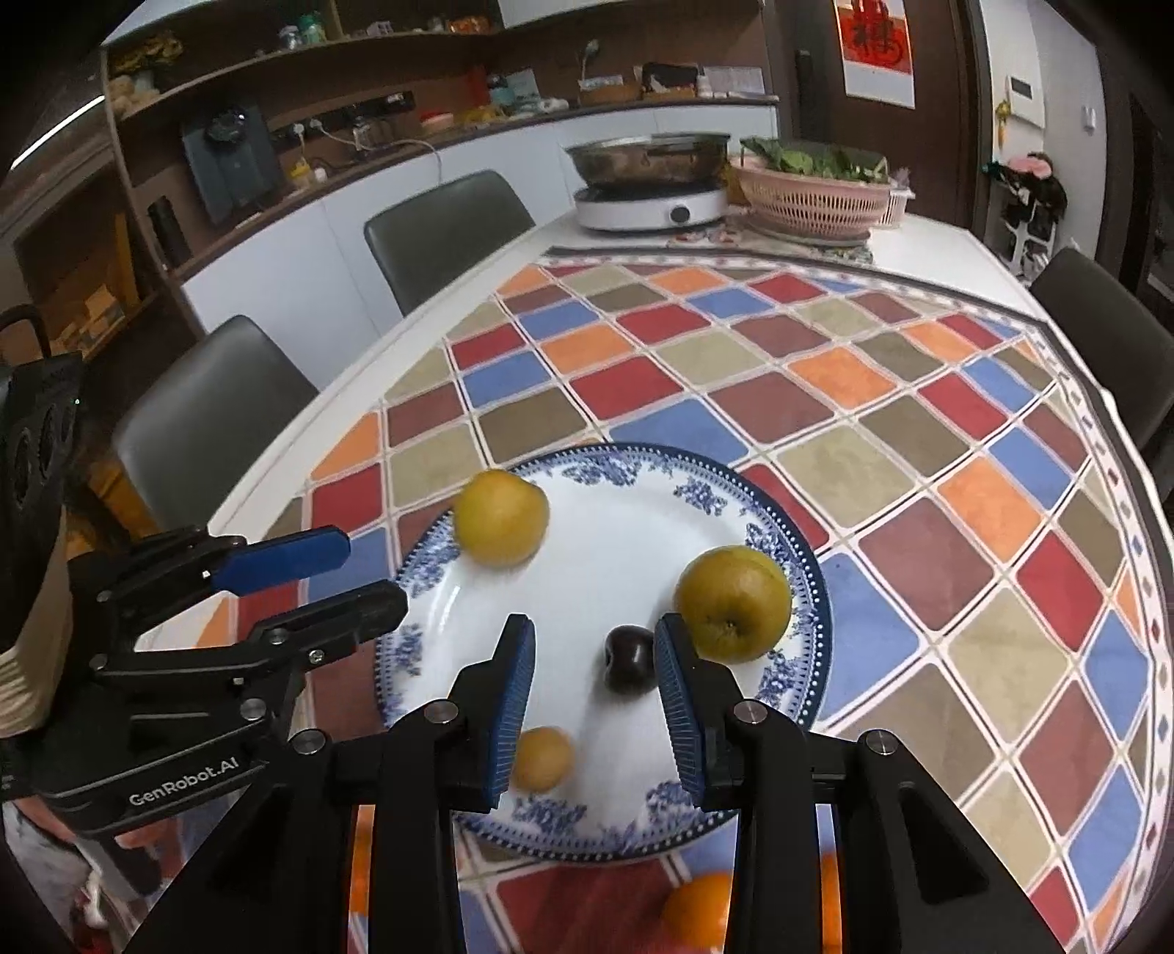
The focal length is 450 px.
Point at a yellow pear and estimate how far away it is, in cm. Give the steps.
Position in the image: (500, 518)
Edge pixels: (456, 498), (542, 541)
Size in pixels = sqrt((542 - 456)^2 + (541 - 498)^2) = 96 px
Real size: about 4.7 cm
Depth = focal length * real size / size in pixels = 450 * 4.7 / 96 = 22.0 cm
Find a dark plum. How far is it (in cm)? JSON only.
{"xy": [629, 659], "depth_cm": 16.9}
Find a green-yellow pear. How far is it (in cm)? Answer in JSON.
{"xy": [731, 593], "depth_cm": 15.8}
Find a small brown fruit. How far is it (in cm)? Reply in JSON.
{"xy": [541, 758], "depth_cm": 15.1}
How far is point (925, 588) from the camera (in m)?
0.182
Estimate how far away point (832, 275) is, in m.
0.420
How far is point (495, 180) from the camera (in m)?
0.749
